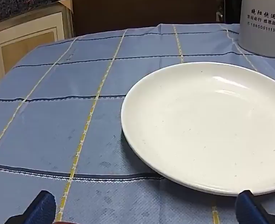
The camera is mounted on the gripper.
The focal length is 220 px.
(1) Between the tabletop located at (76, 118) and the surface at (86, 73), how far is it? Tell me briefly.
Solution: 6.1 inches or so.
(2) How far does the tabletop located at (76, 118) lie from the point of view of this shot? Tell me briefly.
Solution: Approximately 13.2 inches.
(3) Could you figure out which of the surface at (231, 136) and the surface at (135, 189) is farther away? Tell me briefly.
Solution: The surface at (231, 136) is deeper.
(4) Camera-to-surface at (102, 55) range? Tell me briefly.
Solution: Approximately 21.0 inches.
(5) nearer the camera? the surface at (128, 13) or the surface at (86, 73)
Tell me briefly.
Solution: Closer: the surface at (86, 73)
(6) depth of the surface at (68, 57)
Tell me briefly.
Solution: About 22.0 inches from the camera.
